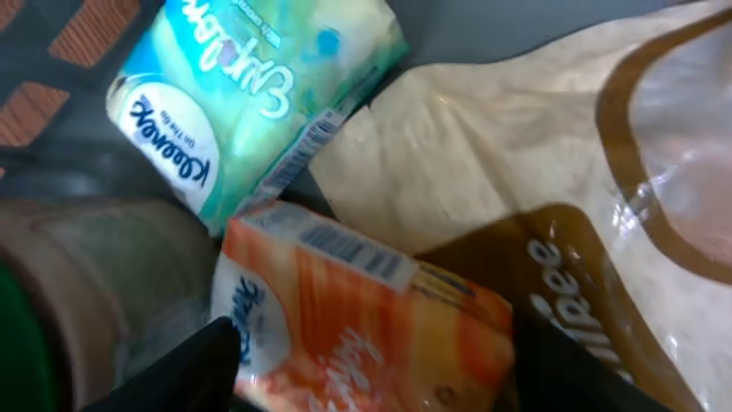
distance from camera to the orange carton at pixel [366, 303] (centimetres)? about 7.8 cm
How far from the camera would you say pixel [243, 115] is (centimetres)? about 9.8 cm
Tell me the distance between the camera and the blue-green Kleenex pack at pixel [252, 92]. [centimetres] about 9.5 cm
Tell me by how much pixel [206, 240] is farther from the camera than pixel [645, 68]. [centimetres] about 4.3 cm
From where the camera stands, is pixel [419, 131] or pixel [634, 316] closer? pixel [634, 316]
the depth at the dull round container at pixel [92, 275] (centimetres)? about 8.7 cm
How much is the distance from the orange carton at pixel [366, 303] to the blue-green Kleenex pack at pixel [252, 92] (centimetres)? about 6.0 cm
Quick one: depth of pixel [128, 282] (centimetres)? about 9.4 cm
